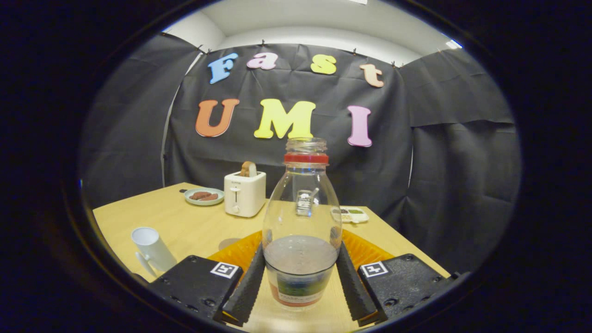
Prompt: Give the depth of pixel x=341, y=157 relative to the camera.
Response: 33.0 in

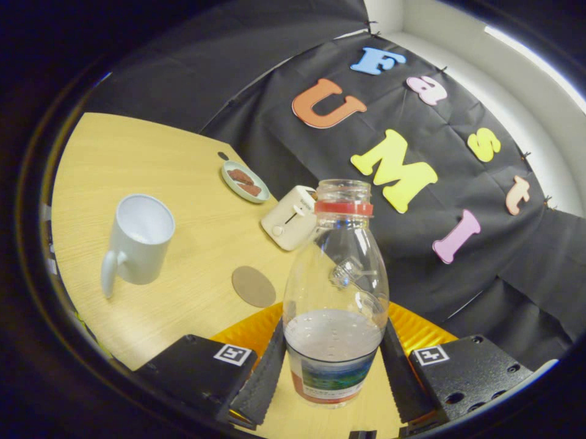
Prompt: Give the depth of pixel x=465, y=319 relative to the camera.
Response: 23.1 in

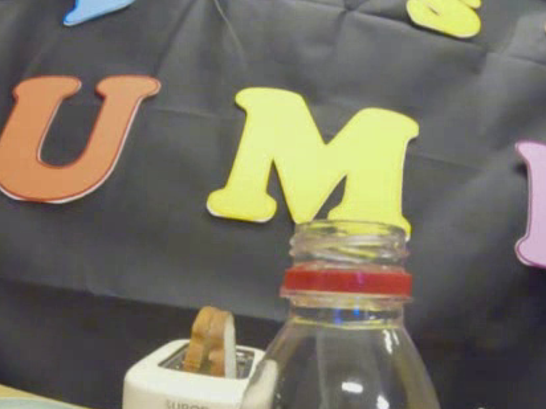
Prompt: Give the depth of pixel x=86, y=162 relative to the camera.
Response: 29.1 in

